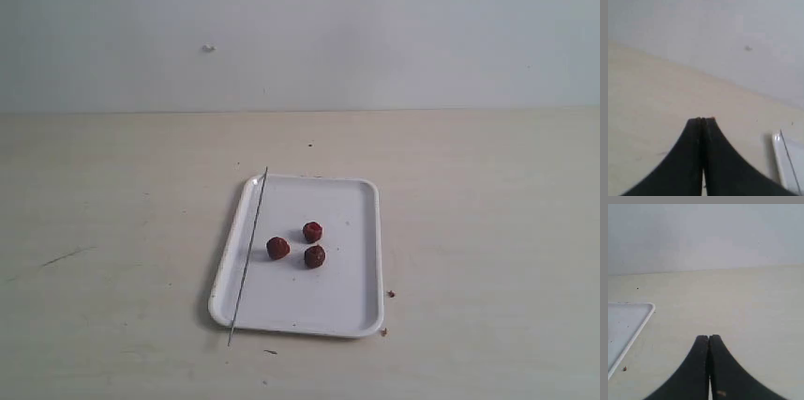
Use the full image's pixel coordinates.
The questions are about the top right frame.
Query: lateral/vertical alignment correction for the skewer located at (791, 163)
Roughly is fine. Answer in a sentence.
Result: The sideways and vertical offset from the gripper's axis to the skewer located at (791, 163) is 8 in right and 11 in down.
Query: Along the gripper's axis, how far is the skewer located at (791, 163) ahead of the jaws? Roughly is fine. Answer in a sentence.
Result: Counting only the direction the gripper points, the skewer located at (791, 163) is ahead of the jaw tips by 11 in.
